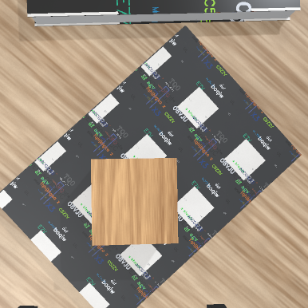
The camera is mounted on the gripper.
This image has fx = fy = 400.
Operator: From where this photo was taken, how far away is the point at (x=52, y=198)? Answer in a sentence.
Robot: In this image, the depth of the point at (x=52, y=198) is roughly 31.6 cm.
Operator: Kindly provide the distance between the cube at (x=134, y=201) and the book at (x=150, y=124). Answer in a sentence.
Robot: The actual distance between the cube at (x=134, y=201) and the book at (x=150, y=124) is close to 8.0 cm.
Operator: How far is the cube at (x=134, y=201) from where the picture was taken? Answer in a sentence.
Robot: The range from the camera to the cube at (x=134, y=201) is 26.2 cm.
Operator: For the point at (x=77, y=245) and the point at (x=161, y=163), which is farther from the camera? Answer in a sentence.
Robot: Ranking the point at (x=77, y=245) and the point at (x=161, y=163) by depth, the farther comes out as the point at (x=77, y=245).
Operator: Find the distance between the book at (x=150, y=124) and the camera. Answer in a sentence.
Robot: From the viewpoint of this photo, the book at (x=150, y=124) is 32.0 cm away.
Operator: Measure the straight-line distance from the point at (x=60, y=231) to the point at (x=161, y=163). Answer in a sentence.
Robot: The Euclidean distance from the point at (x=60, y=231) to the point at (x=161, y=163) measures 10.9 cm.
